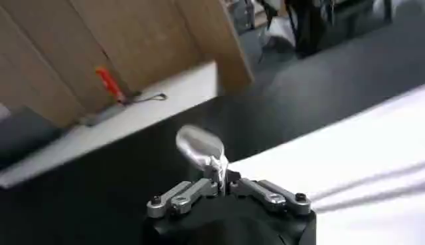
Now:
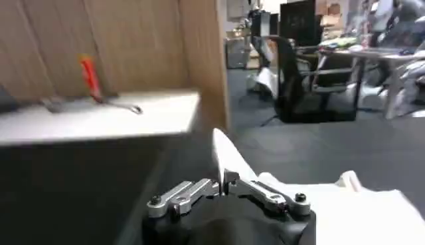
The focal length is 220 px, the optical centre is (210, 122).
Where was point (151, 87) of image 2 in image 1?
[168, 74]
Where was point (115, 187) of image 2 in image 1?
[164, 165]
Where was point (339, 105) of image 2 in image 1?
[369, 24]
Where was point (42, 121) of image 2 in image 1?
[85, 136]
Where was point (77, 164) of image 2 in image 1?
[125, 158]
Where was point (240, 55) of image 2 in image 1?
[245, 16]
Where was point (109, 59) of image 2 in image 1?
[120, 62]
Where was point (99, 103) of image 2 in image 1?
[126, 104]
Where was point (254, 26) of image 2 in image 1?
out of view
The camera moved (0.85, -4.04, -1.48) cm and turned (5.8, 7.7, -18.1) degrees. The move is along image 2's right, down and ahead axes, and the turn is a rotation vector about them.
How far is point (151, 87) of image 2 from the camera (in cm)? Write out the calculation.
In image 1: (168, 74)
Lens distortion: small
Without the rotation = (168, 74) rotated by (-5.8, -7.7, 18.1) degrees = (152, 80)
Disparity in y = 80 - 87 = -7 px, too small to triangulate
Depth: about 138.4 cm
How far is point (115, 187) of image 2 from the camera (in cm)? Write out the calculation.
In image 1: (164, 165)
Lens distortion: small
Without the rotation = (164, 165) rotated by (-5.8, -7.7, 18.1) degrees = (115, 168)
Disparity in y = 168 - 187 = -19 px
Pixels from centre = 168 - 122 = 46 px
Depth = (focal length * move down - pixels from centre * move ahead) / disparity = (220 * (-4.04) - 46 * (-1.48)) / (-19) = (-888.8 - (-68.08)) / (-19) = -820.72 / (-19) = 43.2 cm
